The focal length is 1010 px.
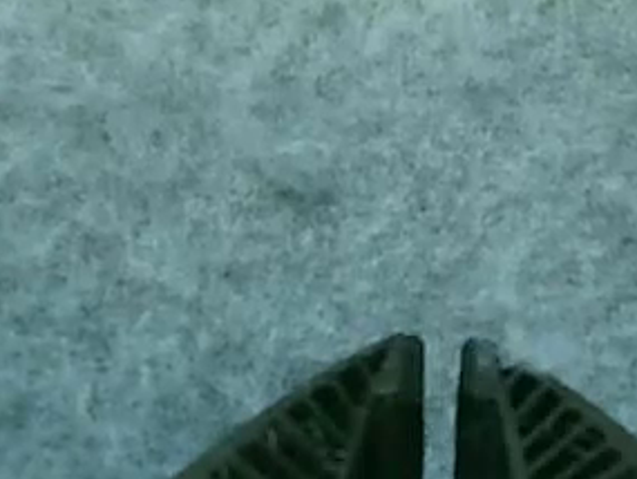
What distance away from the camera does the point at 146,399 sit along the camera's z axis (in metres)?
0.156

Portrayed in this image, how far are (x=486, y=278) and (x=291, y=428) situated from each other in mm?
51

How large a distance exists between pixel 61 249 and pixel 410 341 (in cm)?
6.2

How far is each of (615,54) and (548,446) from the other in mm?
75

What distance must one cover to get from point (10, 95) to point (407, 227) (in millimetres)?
68

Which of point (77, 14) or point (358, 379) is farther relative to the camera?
point (77, 14)

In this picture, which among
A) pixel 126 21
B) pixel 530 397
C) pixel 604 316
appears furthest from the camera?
pixel 126 21

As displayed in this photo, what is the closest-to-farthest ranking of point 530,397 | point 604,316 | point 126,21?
point 530,397 < point 604,316 < point 126,21

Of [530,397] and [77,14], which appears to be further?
[77,14]

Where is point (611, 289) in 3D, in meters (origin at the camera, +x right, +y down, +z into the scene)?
(0.044, 0.008, 0.149)

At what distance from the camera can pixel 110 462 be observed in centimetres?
15.5

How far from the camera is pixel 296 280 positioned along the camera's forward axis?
0.514 feet

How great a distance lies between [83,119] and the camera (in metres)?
0.168

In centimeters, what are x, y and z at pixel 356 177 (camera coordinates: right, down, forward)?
(0.6, -1.0, 15.9)

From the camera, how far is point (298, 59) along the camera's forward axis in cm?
16.5

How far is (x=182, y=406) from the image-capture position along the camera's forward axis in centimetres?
15.5

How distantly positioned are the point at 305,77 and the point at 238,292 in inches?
1.42

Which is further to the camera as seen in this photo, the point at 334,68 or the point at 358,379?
the point at 334,68

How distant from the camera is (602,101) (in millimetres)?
155

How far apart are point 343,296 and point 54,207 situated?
0.047 meters

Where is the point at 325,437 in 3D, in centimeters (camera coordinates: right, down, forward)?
(0.1, 2.2, 11.3)

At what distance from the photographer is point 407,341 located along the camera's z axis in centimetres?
12.9

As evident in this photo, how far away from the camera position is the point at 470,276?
0.501 feet
